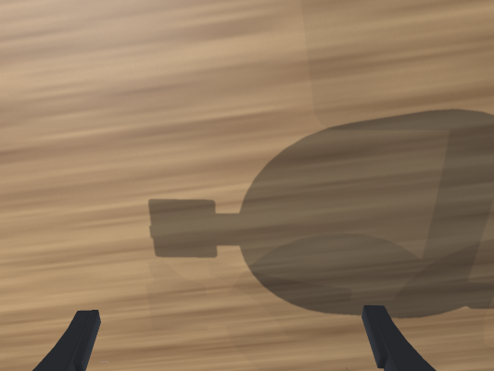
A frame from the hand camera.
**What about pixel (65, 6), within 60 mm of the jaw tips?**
Nope

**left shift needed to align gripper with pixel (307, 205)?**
Nope

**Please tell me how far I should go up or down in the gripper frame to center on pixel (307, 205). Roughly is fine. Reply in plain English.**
I'd say 14 mm up.

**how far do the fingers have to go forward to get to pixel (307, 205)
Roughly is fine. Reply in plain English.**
It's 36 mm.

